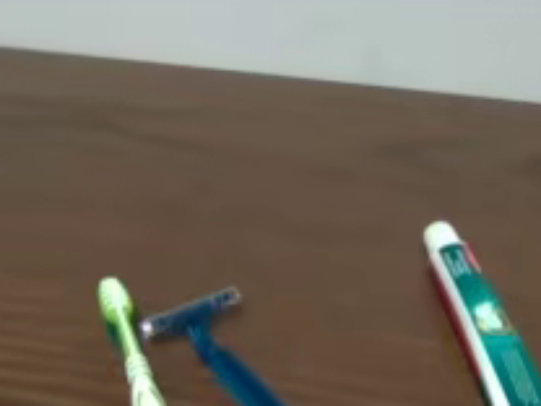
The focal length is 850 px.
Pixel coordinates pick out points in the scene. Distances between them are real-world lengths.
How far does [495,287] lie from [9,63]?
0.40 m

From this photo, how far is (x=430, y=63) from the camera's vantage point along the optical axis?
601 millimetres

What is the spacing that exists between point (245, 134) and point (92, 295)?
0.595 ft

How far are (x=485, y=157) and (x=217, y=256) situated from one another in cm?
19.4

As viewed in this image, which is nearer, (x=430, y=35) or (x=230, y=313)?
(x=230, y=313)

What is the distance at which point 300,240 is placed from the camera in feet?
1.46

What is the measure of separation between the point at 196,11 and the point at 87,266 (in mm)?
260

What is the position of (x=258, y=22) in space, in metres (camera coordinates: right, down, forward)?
(-0.006, -0.129, 0.615)

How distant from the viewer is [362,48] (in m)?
0.61

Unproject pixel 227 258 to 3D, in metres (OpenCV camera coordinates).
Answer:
(-0.020, 0.028, 0.431)

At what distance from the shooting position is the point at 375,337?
37.6cm

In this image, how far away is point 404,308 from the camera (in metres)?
0.39

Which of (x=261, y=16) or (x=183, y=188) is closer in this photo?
(x=183, y=188)

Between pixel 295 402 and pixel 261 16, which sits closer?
pixel 295 402

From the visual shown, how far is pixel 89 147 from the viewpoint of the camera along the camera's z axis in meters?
0.53

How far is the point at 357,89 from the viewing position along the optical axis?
0.61 metres

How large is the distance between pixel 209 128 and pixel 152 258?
149 mm

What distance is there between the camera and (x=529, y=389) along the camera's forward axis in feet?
1.06

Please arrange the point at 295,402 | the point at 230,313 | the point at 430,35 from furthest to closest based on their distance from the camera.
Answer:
the point at 430,35, the point at 230,313, the point at 295,402

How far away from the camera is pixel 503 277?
41.4 centimetres

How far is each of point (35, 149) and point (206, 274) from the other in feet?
0.55

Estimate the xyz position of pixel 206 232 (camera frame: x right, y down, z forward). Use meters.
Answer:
(-0.031, 0.016, 0.450)

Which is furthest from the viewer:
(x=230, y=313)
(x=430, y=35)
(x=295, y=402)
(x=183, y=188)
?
(x=430, y=35)
